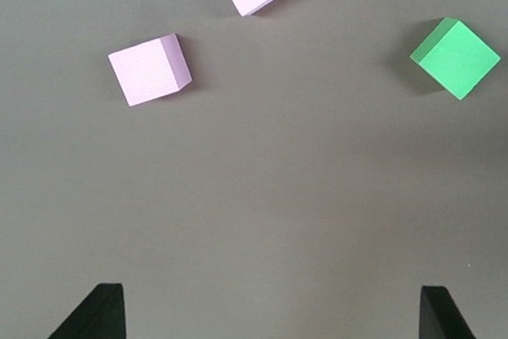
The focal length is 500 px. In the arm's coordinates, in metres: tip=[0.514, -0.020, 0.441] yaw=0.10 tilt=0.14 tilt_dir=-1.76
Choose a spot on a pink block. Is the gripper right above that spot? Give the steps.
Pink block: at (150, 68)
Where the gripper would land: (309, 94)
Offset right in the picture ~ -0.169 m
Offset up in the picture ~ 0.040 m
Picture right, in the arm's axes = (cos(yaw), sin(yaw)) = (cos(0.10), sin(0.10)) = (0.995, 0.100)
Picture up, in the arm's axes = (-sin(yaw), cos(yaw)) = (-0.100, 0.995)
Move = offset right * picture right + offset up * picture up = -0.169 * (0.995, 0.100) + 0.040 * (-0.100, 0.995) = (-0.172, 0.023) m
Goal = tip + move = (0.514, -0.020) + (-0.172, 0.023) = (0.342, 0.003) m
Distance to move = sqrt((-0.172)**2 + 0.023**2) = 0.174 m
Lined up (within 0.02 m)? 0.174 >= 0.02, so no
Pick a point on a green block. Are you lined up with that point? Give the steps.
Green block: at (452, 55)
Where the gripper would land: (309, 94)
Offset right in the picture ~ 0.153 m
Offset up in the picture ~ 0.050 m
Picture right, in the arm's axes = (cos(yaw), sin(yaw)) = (cos(0.10), sin(0.10)) = (0.995, 0.100)
Picture up, in the arm's axes = (-sin(yaw), cos(yaw)) = (-0.100, 0.995)
Move = offset right * picture right + offset up * picture up = 0.153 * (0.995, 0.100) + 0.050 * (-0.100, 0.995) = (0.147, 0.065) m
Goal = tip + move = (0.514, -0.020) + (0.147, 0.065) = (0.661, 0.045) m
Distance to move = sqrt(0.147**2 + 0.065**2) = 0.161 m
Lined up (within 0.02 m)? 0.161 >= 0.02, so no
